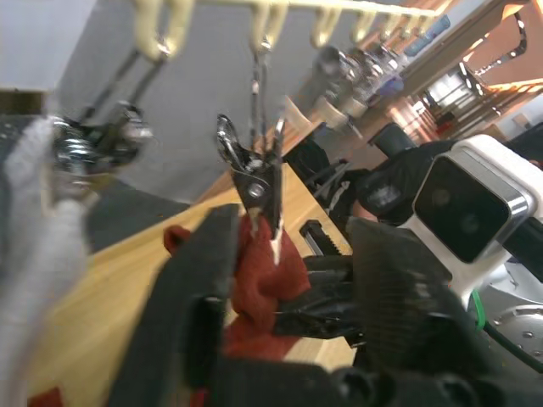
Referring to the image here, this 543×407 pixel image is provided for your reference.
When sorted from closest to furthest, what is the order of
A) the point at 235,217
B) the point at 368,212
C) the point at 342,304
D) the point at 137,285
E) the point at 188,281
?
the point at 188,281 → the point at 235,217 → the point at 342,304 → the point at 137,285 → the point at 368,212

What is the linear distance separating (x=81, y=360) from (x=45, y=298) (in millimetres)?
138

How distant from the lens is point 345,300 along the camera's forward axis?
0.454 ft

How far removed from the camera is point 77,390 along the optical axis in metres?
0.234

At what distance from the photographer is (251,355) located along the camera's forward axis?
0.112 meters

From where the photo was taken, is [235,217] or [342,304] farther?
[342,304]

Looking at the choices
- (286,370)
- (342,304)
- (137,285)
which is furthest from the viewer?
(137,285)

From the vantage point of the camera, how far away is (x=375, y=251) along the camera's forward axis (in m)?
0.085

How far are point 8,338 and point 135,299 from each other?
16.5cm

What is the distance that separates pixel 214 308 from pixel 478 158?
0.131m

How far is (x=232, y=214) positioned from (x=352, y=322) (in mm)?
75

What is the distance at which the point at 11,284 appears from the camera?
132 millimetres

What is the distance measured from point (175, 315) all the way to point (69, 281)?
113mm

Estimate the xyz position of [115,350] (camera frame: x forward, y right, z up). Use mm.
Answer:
(262, -124, -116)

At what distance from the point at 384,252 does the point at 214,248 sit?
41 mm

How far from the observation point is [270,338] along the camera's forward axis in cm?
11.7

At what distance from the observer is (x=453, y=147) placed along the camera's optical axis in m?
0.152

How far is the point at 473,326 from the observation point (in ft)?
0.206

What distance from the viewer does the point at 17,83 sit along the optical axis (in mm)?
917

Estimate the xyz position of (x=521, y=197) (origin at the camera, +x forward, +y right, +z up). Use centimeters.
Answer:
(12.7, 9.6, 0.2)

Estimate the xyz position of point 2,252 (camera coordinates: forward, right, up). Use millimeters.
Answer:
(135, -110, -20)

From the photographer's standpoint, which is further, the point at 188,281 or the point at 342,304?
the point at 342,304
